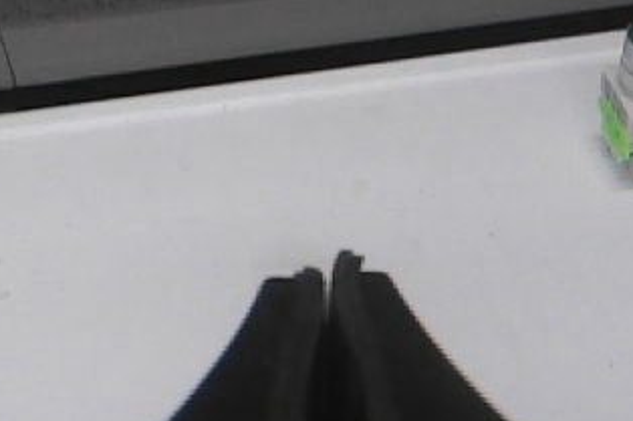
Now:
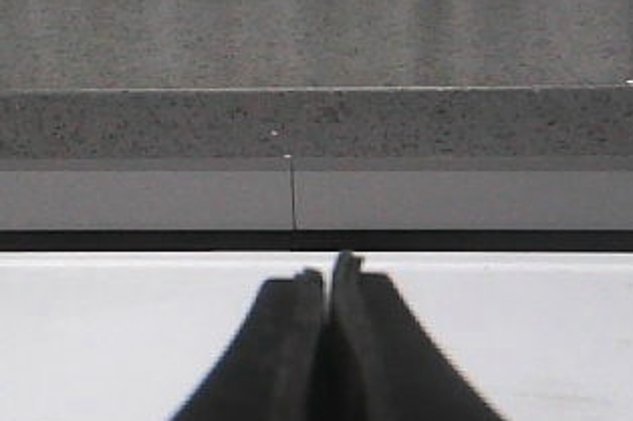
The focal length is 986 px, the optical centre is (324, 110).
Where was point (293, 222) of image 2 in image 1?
[11, 82]
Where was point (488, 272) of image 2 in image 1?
[227, 112]
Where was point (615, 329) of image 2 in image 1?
[352, 167]
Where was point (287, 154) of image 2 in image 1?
out of view
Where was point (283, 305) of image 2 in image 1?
on the gripper
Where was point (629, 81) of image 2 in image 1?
out of view
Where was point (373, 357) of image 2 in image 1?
on the gripper
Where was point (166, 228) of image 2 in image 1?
out of view
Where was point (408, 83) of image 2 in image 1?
out of view
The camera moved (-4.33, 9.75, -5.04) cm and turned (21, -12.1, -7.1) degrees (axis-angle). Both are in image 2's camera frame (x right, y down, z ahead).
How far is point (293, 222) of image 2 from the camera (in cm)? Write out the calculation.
In image 1: (11, 82)
Lens distortion: small
Corrected for the turn = (11, 82) rotated by (-21, 12.1, 7.1) degrees = (203, 423)
Parallax in y = 423 - 222 = 201 px
Pixels from centre = 423 - 110 = 313 px
Depth = (focal length · move down - pixels from centre · move ahead) / parallax = (986 · 9.75 - 313 · (-5.04)) / 201 = (9613.5 - (-1577.52)) / 201 = 11191.02 / 201 = 55.7 cm
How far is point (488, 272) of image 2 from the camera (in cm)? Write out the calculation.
In image 1: (227, 112)
Lens distortion: small
Corrected for the turn = (227, 112) rotated by (-21, 12.1, 7.1) degrees = (415, 492)
Parallax in y = 492 - 272 = 220 px
Pixels from centre = 492 - 110 = 382 px
Depth = (focal length · move down - pixels from centre · move ahead) / parallax = (986 · 9.75 - 382 · (-5.04)) / 220 = (9613.5 - (-1925.28)) / 220 = 11538.78 / 220 = 52.4 cm
